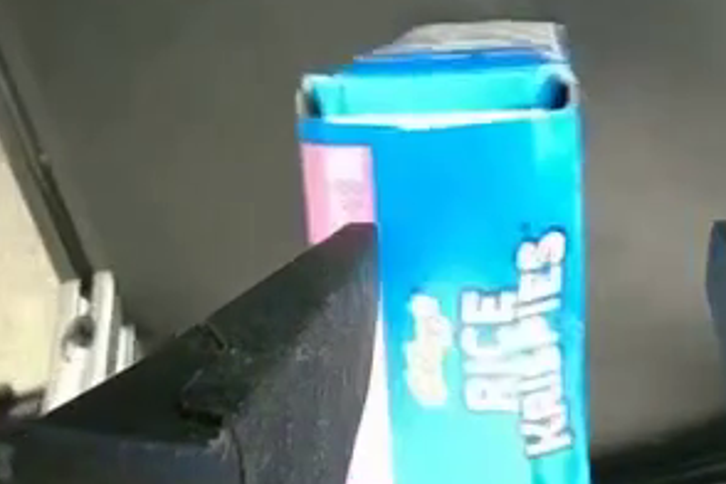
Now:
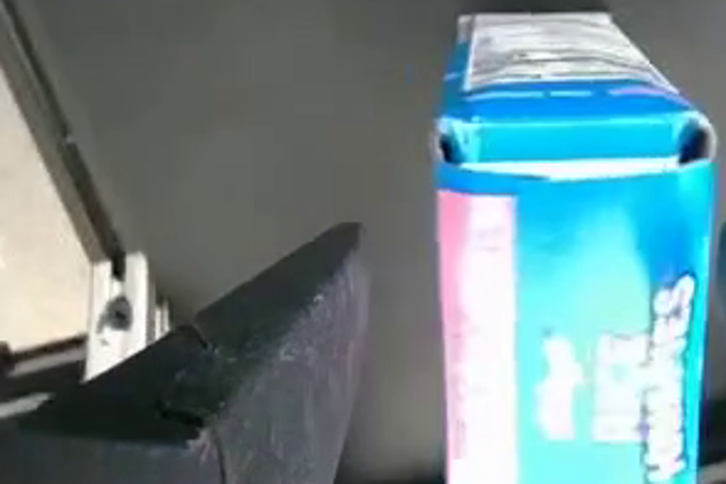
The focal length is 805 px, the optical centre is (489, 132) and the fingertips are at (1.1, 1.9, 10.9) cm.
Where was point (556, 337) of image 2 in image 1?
[421, 295]
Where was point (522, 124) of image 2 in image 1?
[382, 78]
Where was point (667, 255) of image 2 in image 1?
[530, 207]
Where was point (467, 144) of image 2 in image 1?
[328, 98]
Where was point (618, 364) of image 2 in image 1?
[485, 323]
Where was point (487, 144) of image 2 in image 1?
[348, 98]
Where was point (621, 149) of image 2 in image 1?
[481, 101]
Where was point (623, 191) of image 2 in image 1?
[477, 139]
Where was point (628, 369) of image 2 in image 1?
[496, 329]
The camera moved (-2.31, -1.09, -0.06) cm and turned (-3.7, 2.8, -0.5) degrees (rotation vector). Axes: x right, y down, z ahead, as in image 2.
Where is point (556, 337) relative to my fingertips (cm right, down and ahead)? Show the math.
Match in image 1: (421, 295)
Lens distortion: small
Corrected for the turn = (421, 295) rotated by (3.7, -2.8, 0.5) degrees = (381, 241)
Shift in x = 381 − 556 = -175 px
Pixels from centre = 381 − 489 = -108 px
Depth = (focal length × move right − pixels from centre × move ahead) ÷ shift = (805 × (-2.31) − (-108) × (-0.06)) ÷ (-175) = (-1859.55 − 6.48) ÷ (-175) = -1866.03 ÷ (-175) = 10.7 cm
Right of the camera = (x − centre x) × depth ÷ focal length = (556 − 489) × 10.7 ÷ 805 = 0.9 cm
Down from the camera = (y − centre y) × depth ÷ focal length = (337 − 132) × 10.7 ÷ 805 = 2.7 cm
From the fingertips = (right, down, depth) − fingertips = (0.9, 2.7, 10.7) − (1.1, 1.9, 10.9) = (-0.2, 0.8, -0.2) cm
If I closed now, would that point be between the fingertips? yes
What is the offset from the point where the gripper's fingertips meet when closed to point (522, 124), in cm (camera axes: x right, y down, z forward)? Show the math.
Match in image 1: (382, 78)
Lens distortion: small
Corrected for the turn = (382, 78) rotated by (3.7, -2.8, 0.5) degrees = (342, 24)
Shift in x = 342 − 522 = -180 px
Pixels from centre = 342 − 489 = -147 px
Depth = (focal length × move right − pixels from centre × move ahead) ÷ shift = (805 × (-2.31) − (-147) × (-0.06)) ÷ (-180) = (-1859.55 − 8.82) ÷ (-180) = -1868.37 ÷ (-180) = 10.4 cm
Right of the camera = (x − centre x) × depth ÷ focal length = (522 − 489) × 10.4 ÷ 805 = 0.4 cm
Down from the camera = (y − centre y) × depth ÷ focal length = (124 − 132) × 10.4 ÷ 805 = -0.1 cm
From the fingertips = (right, down, depth) − fingertips = (0.4, -0.1, 10.4) − (1.1, 1.9, 10.9) = (-0.7, -2.0, -0.5) cm
If I closed now, would that point be between the fingertips? no
